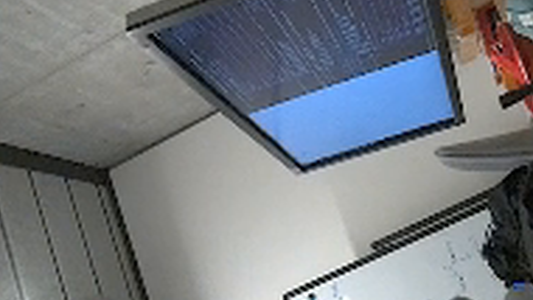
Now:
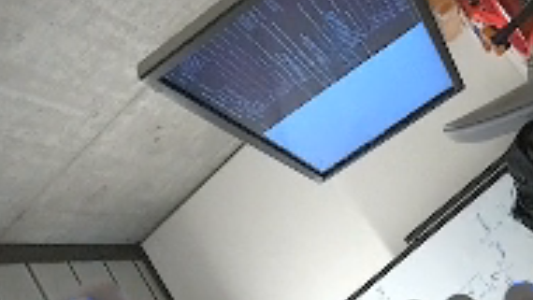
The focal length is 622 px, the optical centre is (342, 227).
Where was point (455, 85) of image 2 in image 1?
[456, 117]
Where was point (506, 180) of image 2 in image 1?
[484, 216]
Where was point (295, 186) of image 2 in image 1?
[274, 168]
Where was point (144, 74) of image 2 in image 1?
[134, 25]
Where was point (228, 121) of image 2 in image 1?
[214, 94]
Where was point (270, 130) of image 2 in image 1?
[257, 113]
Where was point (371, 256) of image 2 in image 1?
[334, 252]
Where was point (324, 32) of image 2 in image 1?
[333, 34]
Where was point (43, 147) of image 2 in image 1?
[26, 49]
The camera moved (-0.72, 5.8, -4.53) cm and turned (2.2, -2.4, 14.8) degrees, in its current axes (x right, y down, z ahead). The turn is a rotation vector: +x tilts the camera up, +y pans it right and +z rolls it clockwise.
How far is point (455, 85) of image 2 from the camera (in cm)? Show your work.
Match in image 1: (456, 117)
Lens distortion: small, but non-square pixels can throw off triangulation
Depth ≈ 130.2 cm
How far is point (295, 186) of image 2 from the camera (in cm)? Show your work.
Match in image 1: (274, 168)
Lens distortion: small, but non-square pixels can throw off triangulation
Depth ≈ 256.7 cm
